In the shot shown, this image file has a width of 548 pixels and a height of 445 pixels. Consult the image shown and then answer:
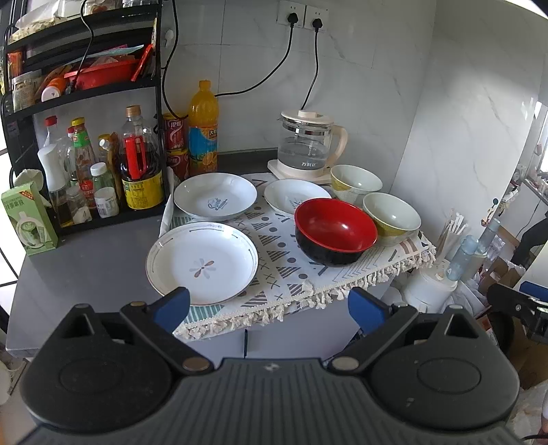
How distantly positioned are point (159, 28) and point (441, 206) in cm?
134.7

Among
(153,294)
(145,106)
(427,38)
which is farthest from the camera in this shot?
(427,38)

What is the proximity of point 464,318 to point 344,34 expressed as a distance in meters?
0.965

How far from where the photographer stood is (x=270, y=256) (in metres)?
0.525

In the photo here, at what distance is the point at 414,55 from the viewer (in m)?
0.837

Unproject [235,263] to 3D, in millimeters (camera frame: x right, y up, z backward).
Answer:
(-67, -68, -486)

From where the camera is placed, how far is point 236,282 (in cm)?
44.7

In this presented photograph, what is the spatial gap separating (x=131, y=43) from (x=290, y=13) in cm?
47.5

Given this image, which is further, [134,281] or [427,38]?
[427,38]

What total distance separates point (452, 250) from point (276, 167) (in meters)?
0.824

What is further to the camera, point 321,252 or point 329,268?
point 329,268

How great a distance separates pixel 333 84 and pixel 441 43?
2.290ft

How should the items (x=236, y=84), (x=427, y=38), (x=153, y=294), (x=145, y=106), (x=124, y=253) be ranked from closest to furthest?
(x=153, y=294) → (x=124, y=253) → (x=145, y=106) → (x=236, y=84) → (x=427, y=38)

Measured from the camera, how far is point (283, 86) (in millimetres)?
744

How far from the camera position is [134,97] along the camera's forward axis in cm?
56.2

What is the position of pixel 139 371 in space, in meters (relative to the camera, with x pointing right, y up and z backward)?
(-0.033, -0.037, -0.052)

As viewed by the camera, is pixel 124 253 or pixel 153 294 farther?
pixel 124 253

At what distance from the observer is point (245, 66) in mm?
652

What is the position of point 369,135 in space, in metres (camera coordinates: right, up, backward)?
(0.450, 0.424, -1.041)

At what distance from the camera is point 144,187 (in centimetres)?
53.4

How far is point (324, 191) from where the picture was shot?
2.275ft

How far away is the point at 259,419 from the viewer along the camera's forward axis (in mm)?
41

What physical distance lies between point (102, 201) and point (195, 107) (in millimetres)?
342
